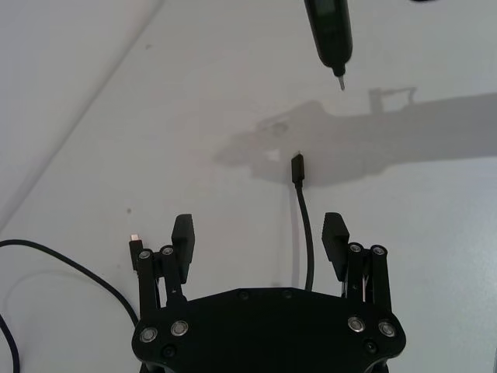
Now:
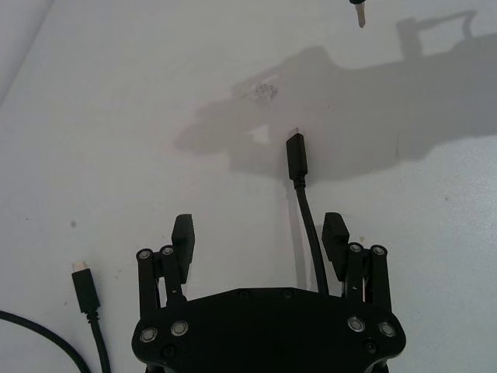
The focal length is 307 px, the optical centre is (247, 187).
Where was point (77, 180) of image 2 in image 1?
[134, 180]
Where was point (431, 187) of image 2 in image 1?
[386, 192]
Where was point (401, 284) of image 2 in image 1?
hidden
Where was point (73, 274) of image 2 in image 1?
[130, 242]
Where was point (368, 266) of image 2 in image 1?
on the gripper
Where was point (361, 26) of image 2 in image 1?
[342, 90]
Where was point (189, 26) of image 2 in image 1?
[226, 81]
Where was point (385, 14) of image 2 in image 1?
[361, 84]
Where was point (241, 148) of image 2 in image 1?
[259, 163]
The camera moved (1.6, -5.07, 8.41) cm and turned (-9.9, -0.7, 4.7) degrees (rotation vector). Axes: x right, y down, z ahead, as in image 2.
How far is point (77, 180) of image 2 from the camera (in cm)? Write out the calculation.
In image 1: (134, 180)
Lens distortion: small
Corrected for the turn = (134, 180) rotated by (9.9, 0.7, -4.7) degrees = (134, 136)
Disparity in x = 134 - 77 = 57 px
Pixels from centre = 134 - 247 = -113 px
Depth = (focal length * move right - pixels from centre * move ahead) / disparity = (307 * 1.6 - (-113) * 8.41) / 57 = (491.2 - (-950.33)) / 57 = 1441.53 / 57 = 25.3 cm
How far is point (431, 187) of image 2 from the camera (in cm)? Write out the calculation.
In image 1: (386, 192)
Lens distortion: small
Corrected for the turn = (386, 192) rotated by (9.9, 0.7, -4.7) degrees = (390, 127)
Disparity in y = 127 - 187 = -60 px
Pixels from centre = 127 - 187 = -60 px
Depth = (focal length * move down - pixels from centre * move ahead) / disparity = (307 * (-5.07) - (-60) * 8.41) / (-60) = (-1556.49 - (-504.6)) / (-60) = -1051.89 / (-60) = 17.5 cm
